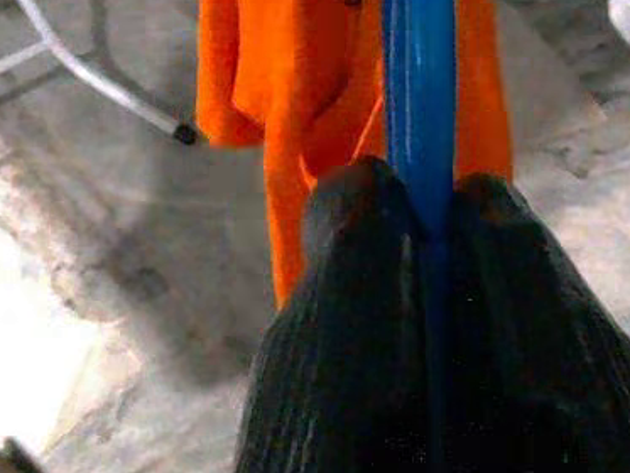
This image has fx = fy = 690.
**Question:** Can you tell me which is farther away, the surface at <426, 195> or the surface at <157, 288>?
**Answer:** the surface at <157, 288>

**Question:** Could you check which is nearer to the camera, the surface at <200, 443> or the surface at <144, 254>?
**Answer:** the surface at <200, 443>

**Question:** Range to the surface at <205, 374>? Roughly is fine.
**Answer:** 865 millimeters

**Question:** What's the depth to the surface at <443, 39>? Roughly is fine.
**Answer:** 82 millimeters

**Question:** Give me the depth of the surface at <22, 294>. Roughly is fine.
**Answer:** 945 millimeters

